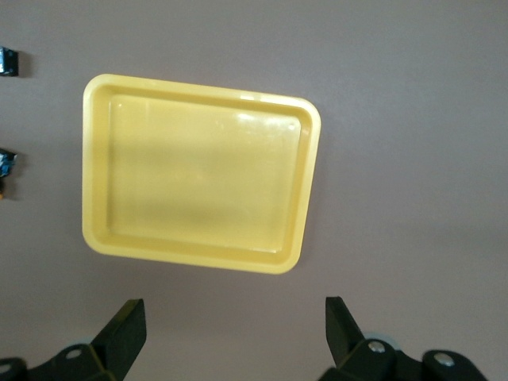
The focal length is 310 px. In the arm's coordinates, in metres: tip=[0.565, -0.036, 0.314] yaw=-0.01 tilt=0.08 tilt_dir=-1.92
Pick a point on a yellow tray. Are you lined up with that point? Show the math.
Yellow tray: at (198, 259)
Spot straight below the gripper: (252, 190)
Gap right in the image ≈ -0.084 m
Gap up in the image ≈ -0.101 m
Image right, in the arm's axes = (cos(yaw), sin(yaw)) = (cos(-0.01), sin(-0.01)) = (1.000, -0.010)
Image up, in the arm's axes = (-sin(yaw), cos(yaw)) = (0.010, 1.000)
Move = gap right × image right + gap up × image up = -0.084 × (1.000, -0.010) + (-0.101) × (0.010, 1.000) = (-0.085, -0.100) m
New position = tip + move = (0.565, -0.036) + (-0.085, -0.100) = (0.480, -0.136) m
Distance to move = √((-0.085)² + (-0.100)²) = 0.131 m
Lined up (within 0.02 m)? 0.131 ≥ 0.02, so no
